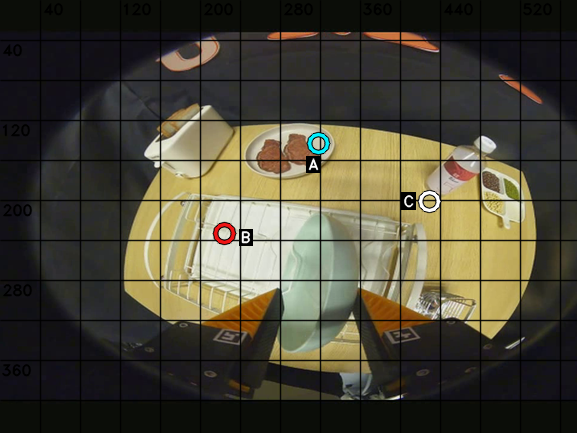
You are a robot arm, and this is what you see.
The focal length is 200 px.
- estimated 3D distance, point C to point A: 272 mm
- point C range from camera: 308 mm
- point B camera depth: 393 mm
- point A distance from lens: 404 mm
